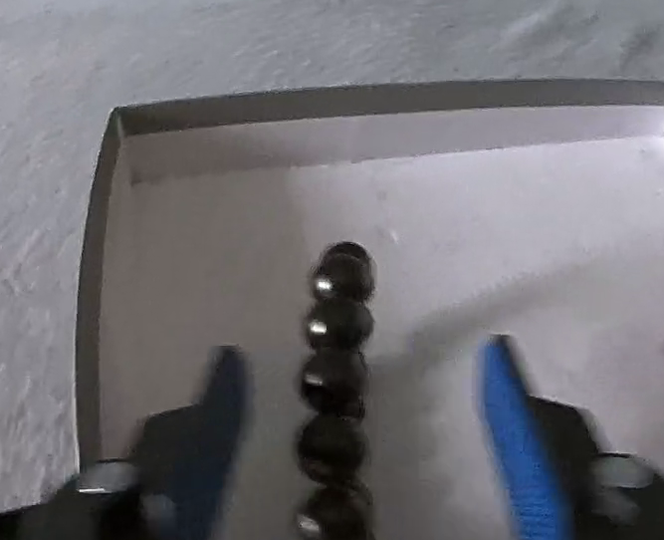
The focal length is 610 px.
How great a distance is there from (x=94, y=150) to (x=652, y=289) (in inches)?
9.82

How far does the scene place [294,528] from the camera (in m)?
0.156

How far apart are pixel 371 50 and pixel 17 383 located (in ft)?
0.895

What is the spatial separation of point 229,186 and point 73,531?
19.1cm

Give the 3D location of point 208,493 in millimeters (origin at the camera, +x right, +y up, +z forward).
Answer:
(-19, -34, 87)

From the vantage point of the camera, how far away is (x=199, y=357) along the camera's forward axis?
0.626 feet

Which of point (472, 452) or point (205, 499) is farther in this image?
point (472, 452)

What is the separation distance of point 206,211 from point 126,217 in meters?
0.032

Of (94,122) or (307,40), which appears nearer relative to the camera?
(94,122)

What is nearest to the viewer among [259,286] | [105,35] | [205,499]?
[205,499]

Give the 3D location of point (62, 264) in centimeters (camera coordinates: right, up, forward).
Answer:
(-10.1, 0.0, 21.5)

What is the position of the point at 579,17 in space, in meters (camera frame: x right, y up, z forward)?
(0.197, 0.198, 0.430)

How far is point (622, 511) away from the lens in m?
0.070

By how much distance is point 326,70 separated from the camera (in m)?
0.330

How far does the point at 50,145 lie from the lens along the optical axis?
0.858 feet

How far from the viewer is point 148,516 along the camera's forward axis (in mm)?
75

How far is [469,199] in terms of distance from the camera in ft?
0.829

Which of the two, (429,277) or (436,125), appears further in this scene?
(436,125)

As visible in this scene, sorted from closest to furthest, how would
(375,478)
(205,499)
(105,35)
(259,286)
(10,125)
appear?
(205,499), (375,478), (259,286), (10,125), (105,35)

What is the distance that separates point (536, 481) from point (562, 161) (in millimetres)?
224

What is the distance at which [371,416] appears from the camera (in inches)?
7.18

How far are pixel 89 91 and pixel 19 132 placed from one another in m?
0.047

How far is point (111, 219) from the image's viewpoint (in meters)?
0.202
